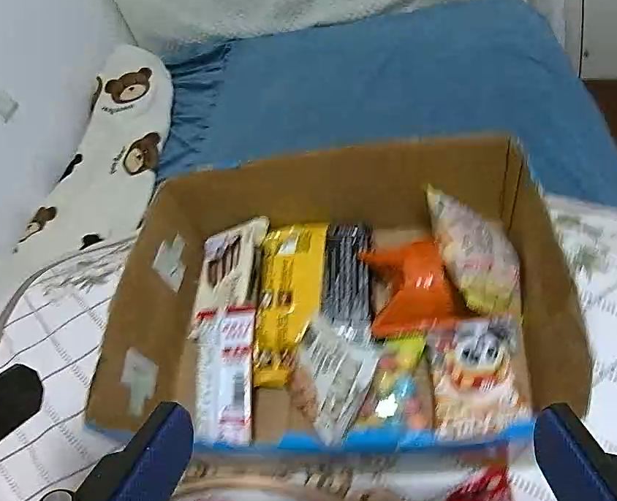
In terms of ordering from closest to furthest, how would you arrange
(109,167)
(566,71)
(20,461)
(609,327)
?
(609,327) → (20,461) → (566,71) → (109,167)

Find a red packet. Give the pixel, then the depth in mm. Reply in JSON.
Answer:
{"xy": [482, 499], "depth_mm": 284}

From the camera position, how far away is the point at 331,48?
54.21 inches

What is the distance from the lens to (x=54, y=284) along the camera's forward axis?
537mm

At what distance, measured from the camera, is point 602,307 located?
1.096 feet

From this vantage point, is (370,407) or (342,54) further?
(342,54)

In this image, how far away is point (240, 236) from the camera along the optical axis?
46.4cm

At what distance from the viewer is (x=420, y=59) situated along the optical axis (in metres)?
1.20

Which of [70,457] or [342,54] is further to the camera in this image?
[342,54]

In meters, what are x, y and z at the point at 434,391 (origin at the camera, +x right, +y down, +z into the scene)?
(0.099, 0.113, 0.333)

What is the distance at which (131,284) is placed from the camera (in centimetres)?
38.5

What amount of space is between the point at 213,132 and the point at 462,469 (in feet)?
3.96

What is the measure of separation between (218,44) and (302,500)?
168.8cm

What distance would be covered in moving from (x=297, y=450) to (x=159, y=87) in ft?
4.86

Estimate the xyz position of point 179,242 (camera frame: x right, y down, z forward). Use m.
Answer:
(-0.138, -0.010, 0.464)

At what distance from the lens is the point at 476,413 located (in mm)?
304

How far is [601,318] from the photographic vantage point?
328 millimetres

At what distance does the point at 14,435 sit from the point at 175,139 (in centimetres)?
112.0
